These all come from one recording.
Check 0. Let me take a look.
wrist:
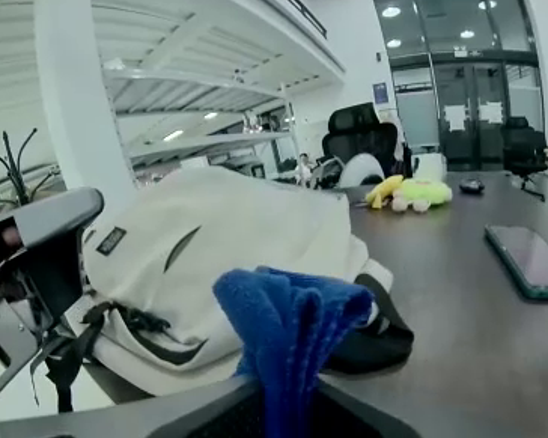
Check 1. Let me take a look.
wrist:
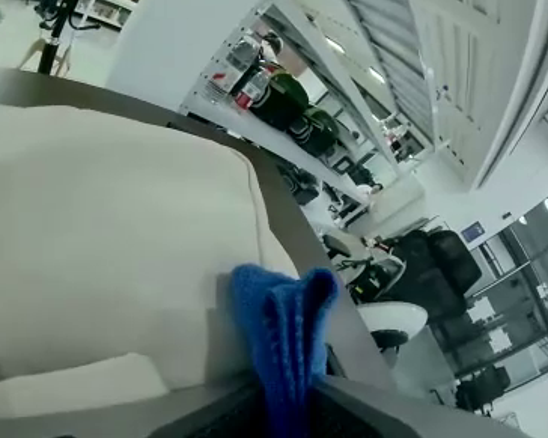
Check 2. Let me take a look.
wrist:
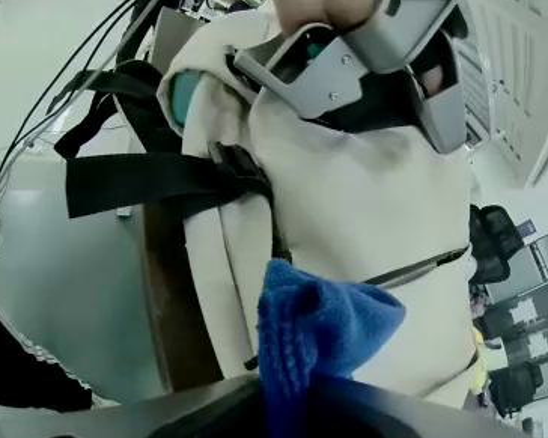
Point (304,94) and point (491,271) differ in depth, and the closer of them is point (304,94).
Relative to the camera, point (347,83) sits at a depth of 0.134 m.
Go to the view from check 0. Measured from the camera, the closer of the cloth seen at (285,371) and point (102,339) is the cloth seen at (285,371).
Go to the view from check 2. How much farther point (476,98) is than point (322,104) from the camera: 1.309 m.
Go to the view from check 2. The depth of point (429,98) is 0.132 m.
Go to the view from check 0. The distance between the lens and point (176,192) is 0.339 m.
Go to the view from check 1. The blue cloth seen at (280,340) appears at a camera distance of 0.080 m.
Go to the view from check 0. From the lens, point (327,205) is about 0.275 m away.
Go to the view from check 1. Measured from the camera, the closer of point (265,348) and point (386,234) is point (265,348).
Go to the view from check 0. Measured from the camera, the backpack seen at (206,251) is 0.222 m away.
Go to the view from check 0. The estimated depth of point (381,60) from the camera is 4.318 m.
